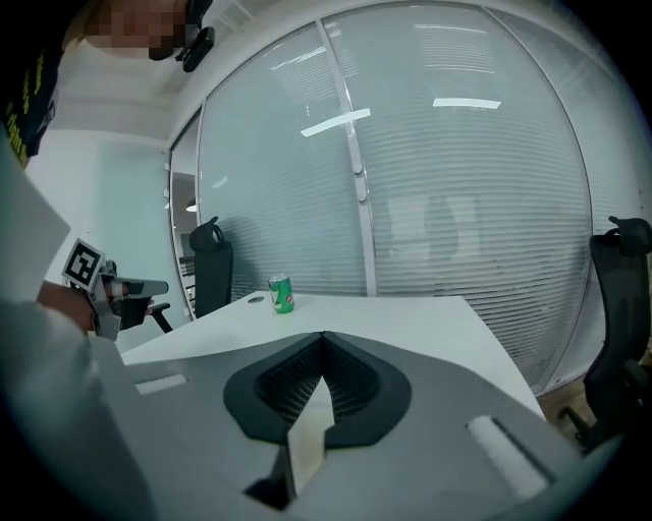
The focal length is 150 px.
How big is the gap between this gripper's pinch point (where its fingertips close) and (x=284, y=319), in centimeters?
34.7

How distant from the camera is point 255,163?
2.128 feet

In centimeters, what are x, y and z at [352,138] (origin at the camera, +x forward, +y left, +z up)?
(45.4, -9.8, 41.6)

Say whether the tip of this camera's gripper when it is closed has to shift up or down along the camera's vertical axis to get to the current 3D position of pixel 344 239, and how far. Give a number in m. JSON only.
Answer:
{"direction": "up", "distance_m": 0.118}

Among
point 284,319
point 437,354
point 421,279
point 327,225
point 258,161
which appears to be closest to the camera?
point 437,354

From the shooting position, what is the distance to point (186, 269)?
5.388ft

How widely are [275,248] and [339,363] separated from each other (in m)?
0.652

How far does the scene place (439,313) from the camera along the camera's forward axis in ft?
1.016

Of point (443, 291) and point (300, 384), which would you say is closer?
point (300, 384)

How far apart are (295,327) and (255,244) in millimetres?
518

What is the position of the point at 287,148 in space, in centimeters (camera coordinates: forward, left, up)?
(56.7, 15.9, 47.1)

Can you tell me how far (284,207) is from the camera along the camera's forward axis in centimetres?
62.4

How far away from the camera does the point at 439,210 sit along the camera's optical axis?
0.402 meters

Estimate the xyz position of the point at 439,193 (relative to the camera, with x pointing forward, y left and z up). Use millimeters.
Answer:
(392, -356, 199)

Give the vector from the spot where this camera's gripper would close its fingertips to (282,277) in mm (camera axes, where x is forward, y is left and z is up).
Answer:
(330, 116, -4)

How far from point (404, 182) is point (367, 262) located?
28.9 cm

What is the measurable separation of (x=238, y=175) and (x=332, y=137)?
1.750 feet

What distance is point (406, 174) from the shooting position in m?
0.420

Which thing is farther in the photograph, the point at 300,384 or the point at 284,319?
the point at 284,319

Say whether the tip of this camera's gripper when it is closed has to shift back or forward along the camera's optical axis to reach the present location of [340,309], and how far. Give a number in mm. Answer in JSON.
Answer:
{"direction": "forward", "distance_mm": 324}

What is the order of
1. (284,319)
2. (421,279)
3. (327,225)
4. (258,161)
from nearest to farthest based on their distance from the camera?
(284,319), (421,279), (327,225), (258,161)

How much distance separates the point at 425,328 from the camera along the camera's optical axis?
0.278 metres

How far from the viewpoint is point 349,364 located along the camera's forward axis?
7.4 centimetres

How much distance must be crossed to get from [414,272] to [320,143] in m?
0.580

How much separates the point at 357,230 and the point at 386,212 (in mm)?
116

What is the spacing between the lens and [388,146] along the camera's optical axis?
1.383ft
